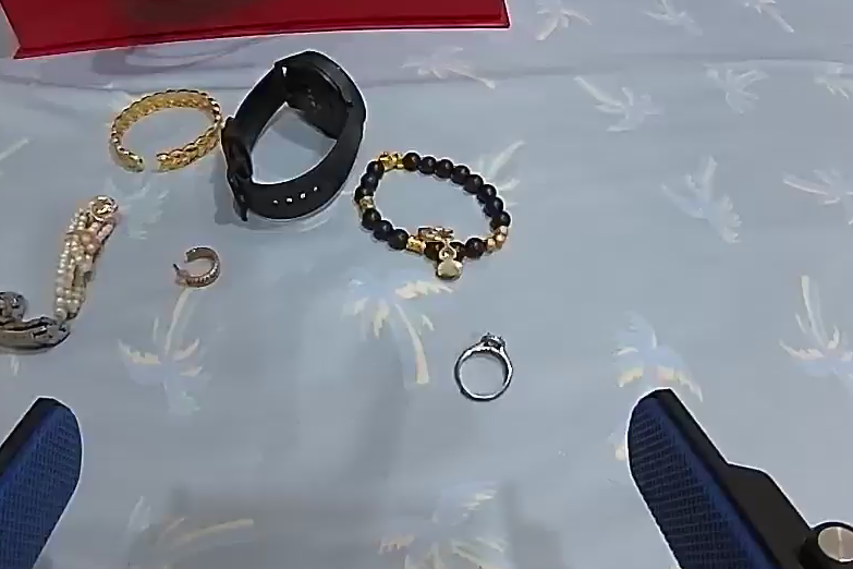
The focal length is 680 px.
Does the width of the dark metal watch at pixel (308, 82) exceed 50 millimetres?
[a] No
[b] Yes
b
